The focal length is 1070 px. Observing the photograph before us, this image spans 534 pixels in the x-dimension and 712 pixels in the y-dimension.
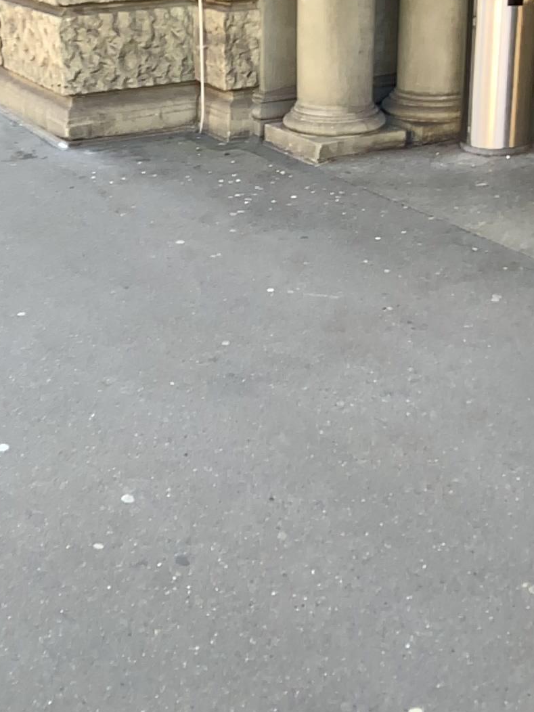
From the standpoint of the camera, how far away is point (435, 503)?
2.78 metres

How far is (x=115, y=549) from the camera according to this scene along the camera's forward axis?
259 centimetres

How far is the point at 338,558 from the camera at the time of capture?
2.57m

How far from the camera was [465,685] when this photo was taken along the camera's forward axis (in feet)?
7.24

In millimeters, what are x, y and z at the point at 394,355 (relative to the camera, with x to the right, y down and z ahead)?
(414, -3, 3542)

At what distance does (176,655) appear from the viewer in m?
2.27

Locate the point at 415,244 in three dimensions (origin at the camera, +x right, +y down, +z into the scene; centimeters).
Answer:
(61, -46, 445)

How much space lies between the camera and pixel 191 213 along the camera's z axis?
488 centimetres

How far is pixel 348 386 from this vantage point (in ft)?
11.0

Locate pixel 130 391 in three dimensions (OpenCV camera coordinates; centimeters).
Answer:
(-42, 11, 333)

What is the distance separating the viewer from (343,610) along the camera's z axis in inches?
94.6

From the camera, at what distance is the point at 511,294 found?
13.0 ft
